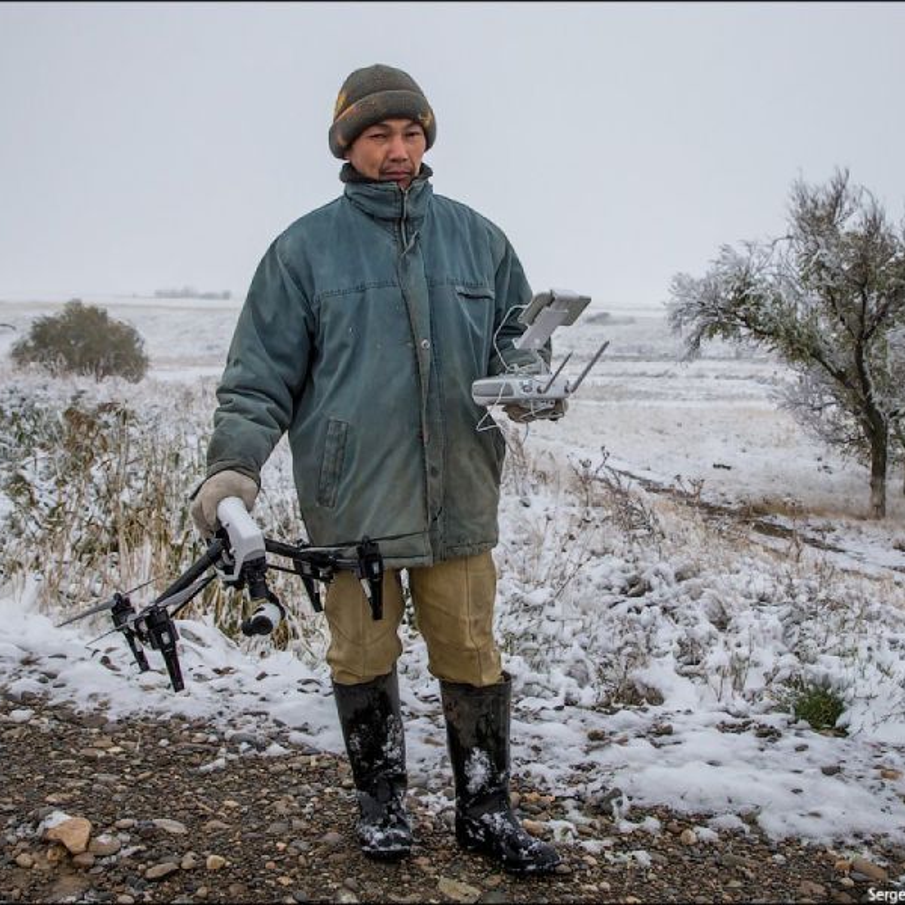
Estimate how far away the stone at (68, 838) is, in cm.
260.9
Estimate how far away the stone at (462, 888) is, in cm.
245.7
